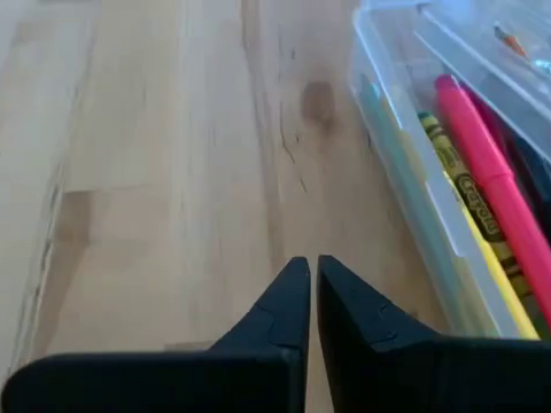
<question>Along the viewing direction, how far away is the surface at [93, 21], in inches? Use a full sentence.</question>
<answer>The estimated depth of the surface at [93, 21] from the camera is 8.1 in.</answer>
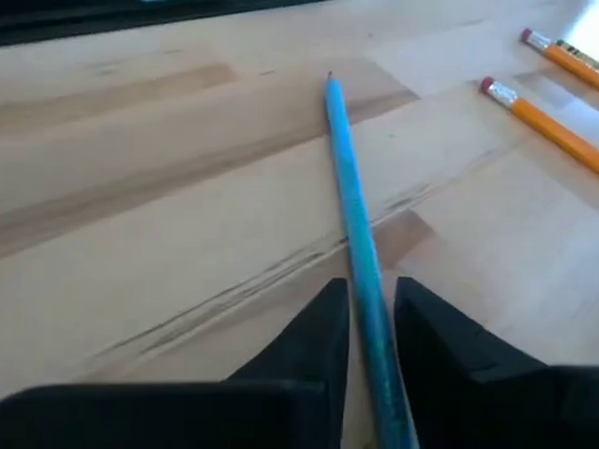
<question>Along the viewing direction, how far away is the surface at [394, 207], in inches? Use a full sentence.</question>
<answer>The estimated depth of the surface at [394, 207] from the camera is 5.5 in.</answer>
